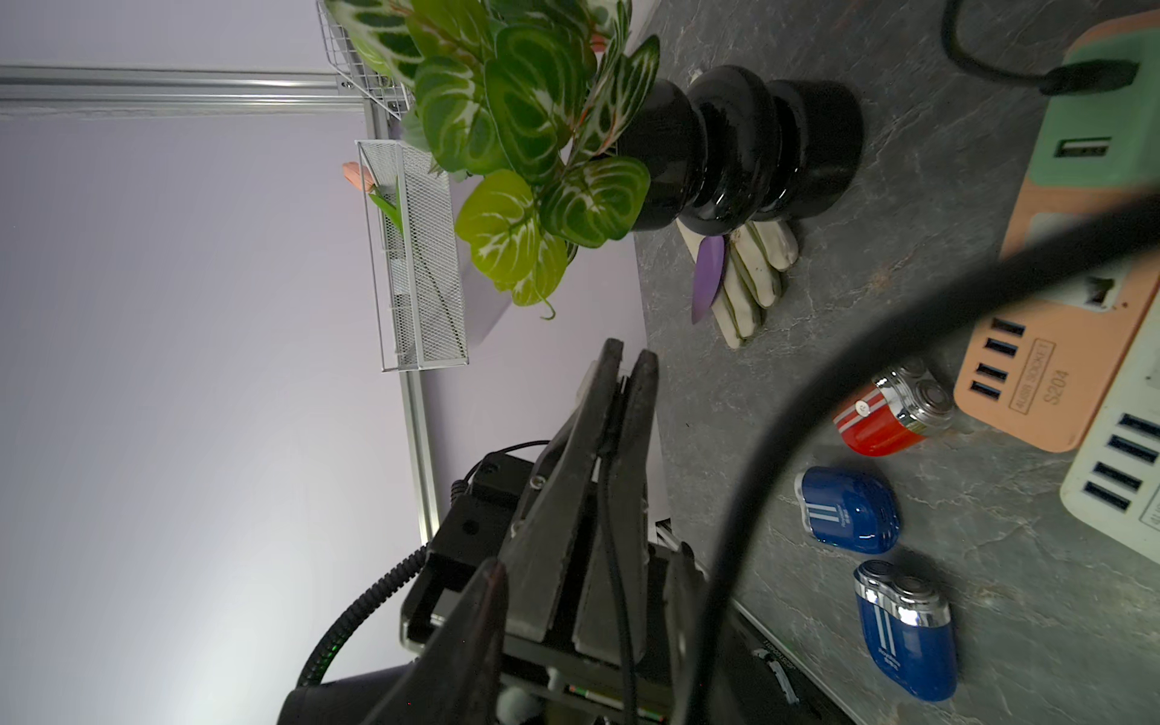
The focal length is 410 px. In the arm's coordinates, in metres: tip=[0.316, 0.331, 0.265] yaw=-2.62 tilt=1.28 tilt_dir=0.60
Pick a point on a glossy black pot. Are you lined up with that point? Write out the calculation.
Glossy black pot: pixel (747, 149)
Where the gripper would land if it went straight down: right of the picture
Error right in the picture ≈ -0.189 m
Error up in the picture ≈ 0.063 m
Picture right, in the arm's axes = (cos(yaw), sin(yaw)) = (cos(-2.62), sin(-2.62)) = (-0.867, -0.498)
Picture up, in the arm's axes = (-sin(yaw), cos(yaw)) = (0.498, -0.867)
Move = error right × picture right + error up × picture up = -0.189 × (-0.867, -0.498) + 0.063 × (0.498, -0.867) = (0.195, 0.040) m
Target = tip + move = (0.316, 0.331) + (0.195, 0.040) = (0.511, 0.371) m
Distance to move = √(0.195² + 0.040²) = 0.199 m
Lined up (within 0.02 m)? 0.199 ≥ 0.02, so no
